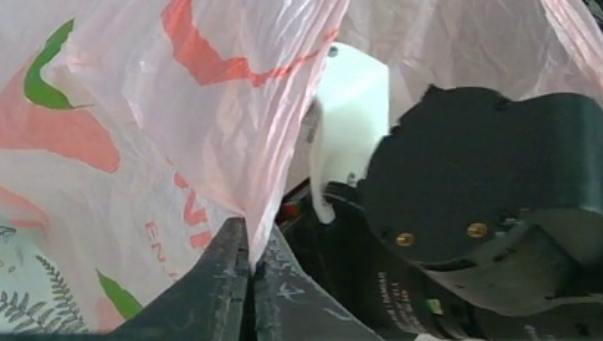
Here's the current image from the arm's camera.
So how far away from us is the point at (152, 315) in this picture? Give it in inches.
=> ~3.5 in
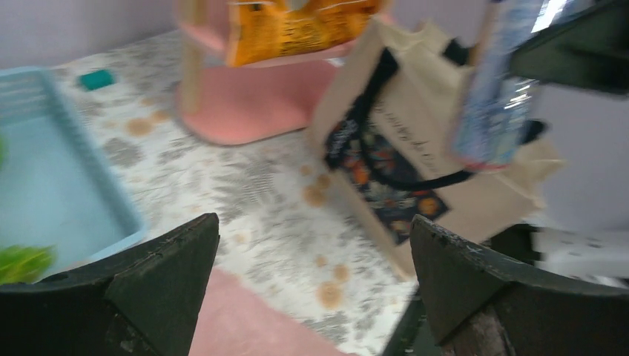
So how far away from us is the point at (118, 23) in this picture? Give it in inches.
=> ~22.6 in
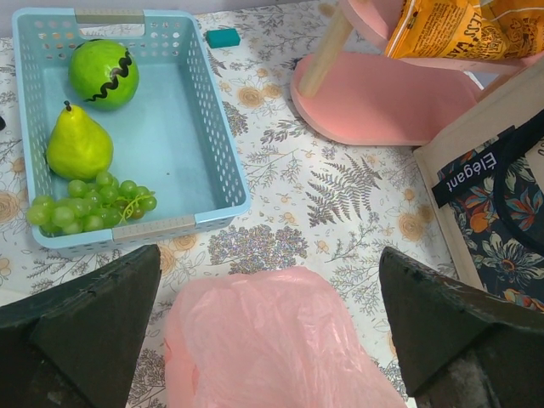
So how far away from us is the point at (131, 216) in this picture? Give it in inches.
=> ~16.0 in
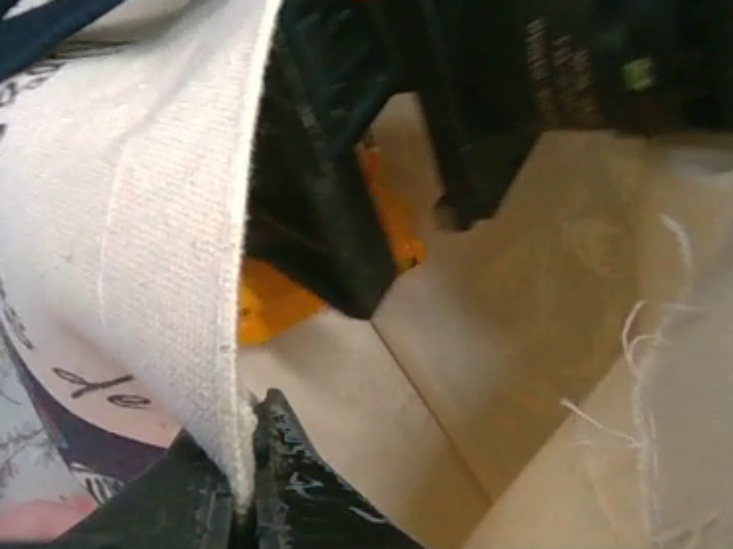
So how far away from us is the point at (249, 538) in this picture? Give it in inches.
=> ~3.4 in
